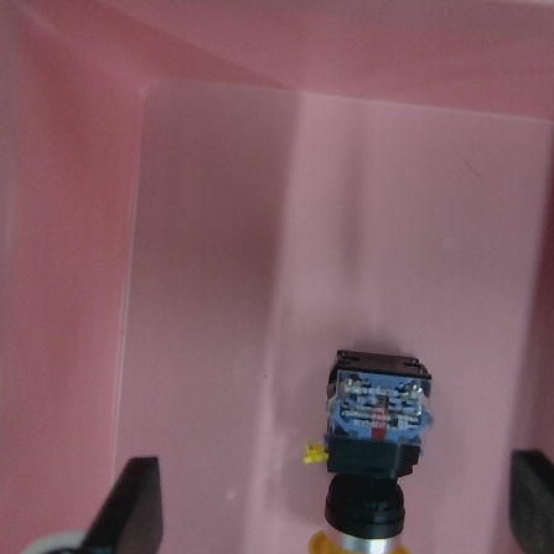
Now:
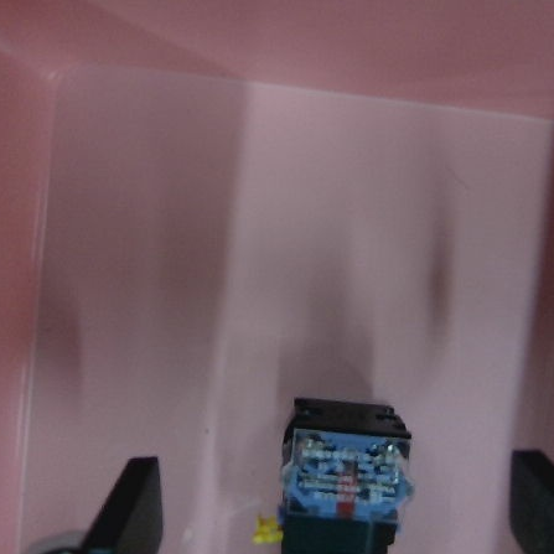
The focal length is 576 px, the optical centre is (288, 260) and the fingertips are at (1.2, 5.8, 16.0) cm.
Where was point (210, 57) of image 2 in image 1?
[269, 74]
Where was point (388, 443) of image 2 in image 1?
[413, 382]
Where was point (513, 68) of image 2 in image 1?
[516, 81]
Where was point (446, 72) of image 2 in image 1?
[462, 84]
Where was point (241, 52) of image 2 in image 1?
[293, 69]
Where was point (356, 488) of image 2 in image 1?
[387, 417]
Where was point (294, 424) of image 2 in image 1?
[337, 368]
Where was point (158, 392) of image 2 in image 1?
[224, 345]
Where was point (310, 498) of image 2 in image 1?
[351, 425]
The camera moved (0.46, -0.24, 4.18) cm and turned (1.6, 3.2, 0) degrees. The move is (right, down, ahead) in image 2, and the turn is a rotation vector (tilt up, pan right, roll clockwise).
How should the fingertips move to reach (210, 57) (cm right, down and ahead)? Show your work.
Match in image 1: (269, 74)
Lens distortion: small
Corrected for the turn = (269, 74) rotated by (-1.6, -3.2, 0) degrees = (237, 91)
Disparity in y = 91 - 57 = 34 px
Pixels from centre = 91 - 260 = -169 px
Depth = (focal length * move down - pixels from centre * move ahead) / disparity = (576 * (-0.24) - (-169) * 4.18) / 34 = (-138.24 - (-706.42)) / 34 = 568.18 / 34 = 16.7 cm
Right of the camera = (x - centre x) * depth / focal length = (210 - 288) * 16.7 / 576 = -2.3 cm
Down from the camera = (y - centre y) * depth / focal length = (57 - 260) * 16.7 / 576 = -5.9 cm
Offset = (right, down, depth) - fingertips = (-2.3, -5.9, 16.7) - (1.2, 5.8, 16.0) = (-3.5, -11.7, 0.7) cm
Between the fingers? no
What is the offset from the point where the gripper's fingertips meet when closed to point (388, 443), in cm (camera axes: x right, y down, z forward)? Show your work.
Match in image 1: (413, 382)
Lens distortion: small
Corrected for the turn = (413, 382) rotated by (-1.6, -3.2, 0) degrees = (380, 398)
Disparity in y = 398 - 443 = -45 px
Pixels from centre = 398 - 260 = 138 px
Depth = (focal length * move down - pixels from centre * move ahead) / disparity = (576 * (-0.24) - 138 * 4.18) / (-45) = (-138.24 - 576.84) / (-45) = -715.08 / (-45) = 15.9 cm
Right of the camera = (x - centre x) * depth / focal length = (388 - 288) * 15.9 / 576 = 2.8 cm
Down from the camera = (y - centre y) * depth / focal length = (443 - 260) * 15.9 / 576 = 5.1 cm
Offset = (right, down, depth) - fingertips = (2.8, 5.1, 15.9) - (1.2, 5.8, 16.0) = (1.6, -0.7, -0.1) cm
Between the fingers? yes
